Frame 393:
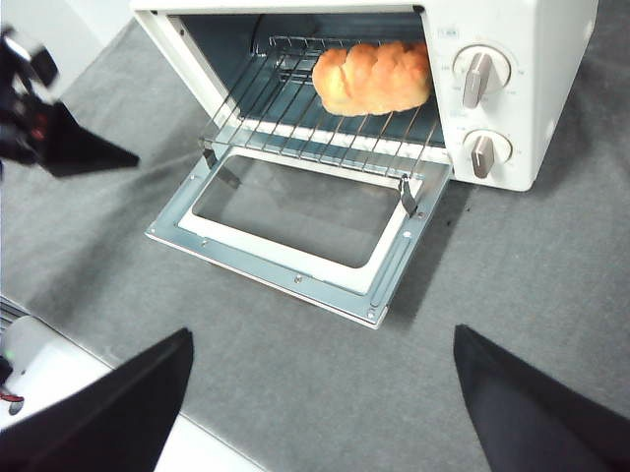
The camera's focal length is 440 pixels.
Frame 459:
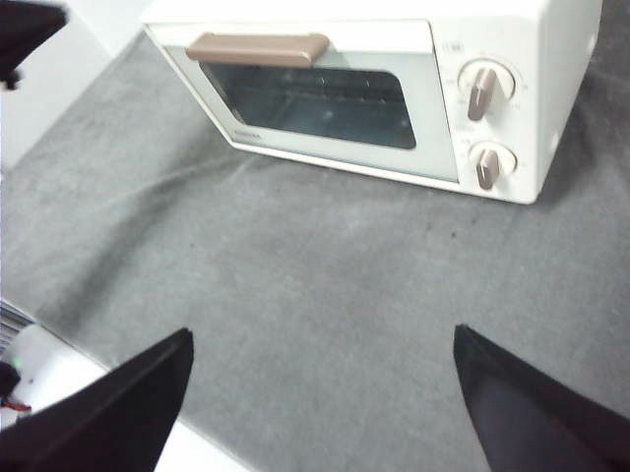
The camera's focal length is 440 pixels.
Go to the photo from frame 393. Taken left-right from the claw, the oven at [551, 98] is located 172 mm to the right.
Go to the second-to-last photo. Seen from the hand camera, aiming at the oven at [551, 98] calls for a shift up.
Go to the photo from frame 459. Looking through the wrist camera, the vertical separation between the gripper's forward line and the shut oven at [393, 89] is 53 mm up.
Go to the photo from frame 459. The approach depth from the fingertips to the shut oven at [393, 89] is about 256 mm.
